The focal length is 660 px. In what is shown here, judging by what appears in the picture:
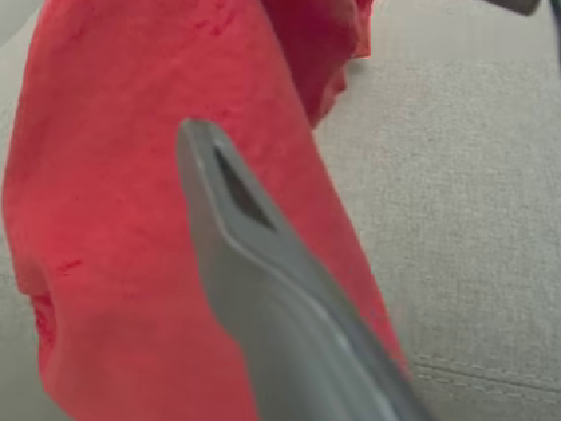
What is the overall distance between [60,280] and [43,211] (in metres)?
0.021

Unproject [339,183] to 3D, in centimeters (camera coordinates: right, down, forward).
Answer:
(3.1, -1.6, 38.8)

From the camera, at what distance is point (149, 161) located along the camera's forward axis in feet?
0.559

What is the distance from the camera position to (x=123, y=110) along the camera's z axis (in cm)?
16.8

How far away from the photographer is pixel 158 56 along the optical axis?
15.9 centimetres

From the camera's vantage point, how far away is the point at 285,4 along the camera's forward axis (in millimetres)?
186

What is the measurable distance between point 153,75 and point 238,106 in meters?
0.023

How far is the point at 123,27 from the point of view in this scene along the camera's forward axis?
6.21 inches

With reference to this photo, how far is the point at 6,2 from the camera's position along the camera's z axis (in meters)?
1.025

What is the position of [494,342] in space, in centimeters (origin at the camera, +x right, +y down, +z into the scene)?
(8.8, 5.5, 33.7)

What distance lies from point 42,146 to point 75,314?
0.164 ft

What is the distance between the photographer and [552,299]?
347 mm

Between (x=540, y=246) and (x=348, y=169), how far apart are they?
0.095 metres

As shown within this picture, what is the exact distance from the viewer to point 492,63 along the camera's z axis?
0.472 metres

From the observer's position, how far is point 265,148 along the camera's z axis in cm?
16.0

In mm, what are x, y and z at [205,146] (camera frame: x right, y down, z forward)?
(-10, -9, 98)
